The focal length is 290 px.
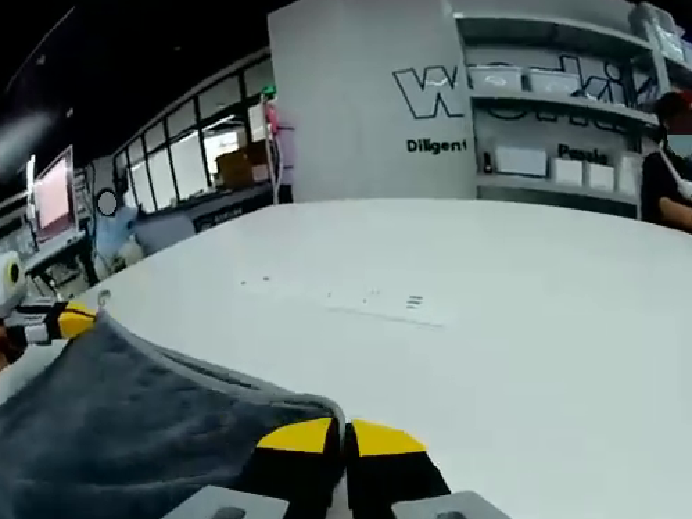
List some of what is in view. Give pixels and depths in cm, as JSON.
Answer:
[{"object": "table", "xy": [540, 343], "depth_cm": 19.5}, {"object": "towel", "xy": [110, 440], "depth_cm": 11.0}]

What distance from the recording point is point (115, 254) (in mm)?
2139

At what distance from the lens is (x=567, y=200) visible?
71.77 inches

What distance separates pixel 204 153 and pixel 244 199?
7.040 ft

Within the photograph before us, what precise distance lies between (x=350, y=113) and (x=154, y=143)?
4075 mm

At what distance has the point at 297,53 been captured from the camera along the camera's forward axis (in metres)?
2.21

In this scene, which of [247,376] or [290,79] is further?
[290,79]

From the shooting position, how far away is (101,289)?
1.582 ft

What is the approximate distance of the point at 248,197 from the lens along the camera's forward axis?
2.46m

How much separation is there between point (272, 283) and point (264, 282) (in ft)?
0.06

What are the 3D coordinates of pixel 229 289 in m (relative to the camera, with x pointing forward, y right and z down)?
(0.380, -0.160, 0.039)

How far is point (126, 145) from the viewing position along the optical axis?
445.3 cm

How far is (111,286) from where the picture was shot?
0.49m

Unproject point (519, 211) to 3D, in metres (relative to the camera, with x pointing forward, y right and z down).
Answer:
(0.613, 0.416, -0.123)

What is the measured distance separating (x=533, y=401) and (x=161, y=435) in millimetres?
232

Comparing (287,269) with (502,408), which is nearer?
(502,408)

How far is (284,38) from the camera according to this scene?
216.3cm

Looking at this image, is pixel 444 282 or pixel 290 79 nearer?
pixel 444 282
